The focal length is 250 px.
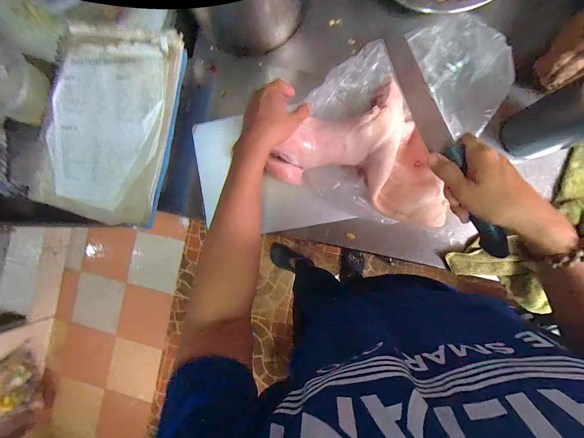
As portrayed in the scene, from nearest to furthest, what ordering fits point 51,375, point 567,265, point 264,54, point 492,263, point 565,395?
point 565,395
point 567,265
point 492,263
point 264,54
point 51,375

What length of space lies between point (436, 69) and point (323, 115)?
17.6 cm

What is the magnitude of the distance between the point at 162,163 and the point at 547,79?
1.973 feet

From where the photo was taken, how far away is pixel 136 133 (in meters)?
0.407

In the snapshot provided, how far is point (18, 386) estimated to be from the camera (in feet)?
3.653

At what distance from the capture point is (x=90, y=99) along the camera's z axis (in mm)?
423

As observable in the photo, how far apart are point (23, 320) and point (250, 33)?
1.731 meters

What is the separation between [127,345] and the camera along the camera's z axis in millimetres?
1426

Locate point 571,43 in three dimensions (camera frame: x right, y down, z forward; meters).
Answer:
(0.376, -0.236, 0.329)

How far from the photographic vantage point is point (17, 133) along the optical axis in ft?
1.506

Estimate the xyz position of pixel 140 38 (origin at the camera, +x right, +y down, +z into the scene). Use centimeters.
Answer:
(-24.7, -29.6, 40.1)

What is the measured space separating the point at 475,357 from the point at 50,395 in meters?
1.882

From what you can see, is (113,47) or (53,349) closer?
(113,47)

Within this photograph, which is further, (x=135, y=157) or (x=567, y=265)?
(x=135, y=157)

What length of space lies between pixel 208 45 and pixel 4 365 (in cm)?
167.3

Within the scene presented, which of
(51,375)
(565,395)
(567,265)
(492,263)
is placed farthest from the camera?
(51,375)

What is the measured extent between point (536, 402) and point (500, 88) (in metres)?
0.387

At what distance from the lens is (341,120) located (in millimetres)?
418

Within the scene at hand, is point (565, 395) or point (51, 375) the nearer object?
point (565, 395)

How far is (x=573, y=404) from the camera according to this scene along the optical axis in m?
0.141

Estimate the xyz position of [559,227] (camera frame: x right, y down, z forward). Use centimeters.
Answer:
(22.9, 0.7, 21.0)

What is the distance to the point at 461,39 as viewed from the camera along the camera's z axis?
1.140ft

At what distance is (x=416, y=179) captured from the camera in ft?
1.254
